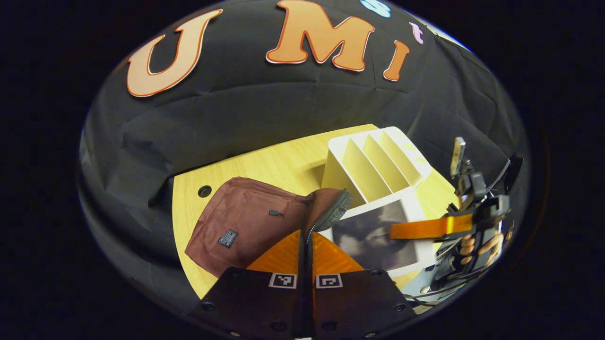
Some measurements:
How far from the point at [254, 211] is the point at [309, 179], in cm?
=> approx 25 cm
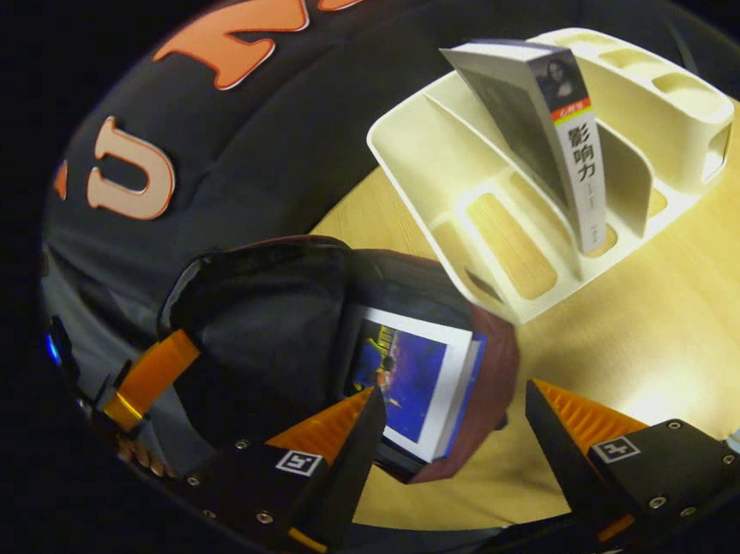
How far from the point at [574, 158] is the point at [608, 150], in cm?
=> approx 8 cm
